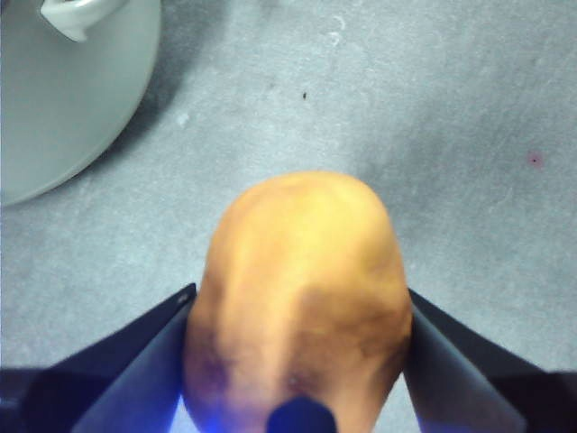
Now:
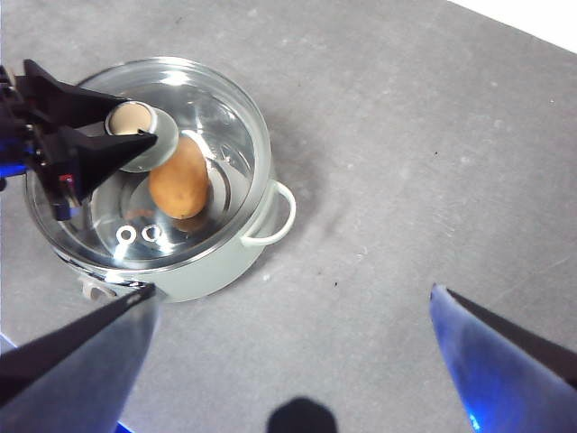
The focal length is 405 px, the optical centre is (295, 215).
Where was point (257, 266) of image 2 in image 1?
[161, 104]
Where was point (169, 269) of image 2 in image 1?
out of view
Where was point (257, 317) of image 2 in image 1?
[187, 188]
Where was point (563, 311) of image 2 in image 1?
out of view
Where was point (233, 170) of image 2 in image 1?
out of view
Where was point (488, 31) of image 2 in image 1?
out of view
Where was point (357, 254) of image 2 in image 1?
[329, 34]
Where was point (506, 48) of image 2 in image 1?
out of view
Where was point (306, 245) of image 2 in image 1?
[237, 44]
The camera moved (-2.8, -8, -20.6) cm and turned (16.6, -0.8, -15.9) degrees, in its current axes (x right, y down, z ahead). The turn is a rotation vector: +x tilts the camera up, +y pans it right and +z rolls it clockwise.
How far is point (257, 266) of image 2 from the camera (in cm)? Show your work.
Same point in image 1: (161, 104)
Lens distortion: small
Corrected for the turn = (161, 104) rotated by (-16.6, 0.8, 15.9) degrees = (191, 193)
Shift in y = 193 - 266 = -73 px
Pixels from centre = 193 - 215 = -22 px
Depth = (focal length * move down - pixels from centre * move ahead) / shift = (405 * (-8) - (-22) * (-20.6)) / (-73) = (-3240 - 453.2) / (-73) = -3693.2 / (-73) = 50.6 cm
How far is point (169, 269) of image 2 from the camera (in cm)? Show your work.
Same point in image 1: out of view, so can't triangulate
Depth by eye ~ 36.9 cm
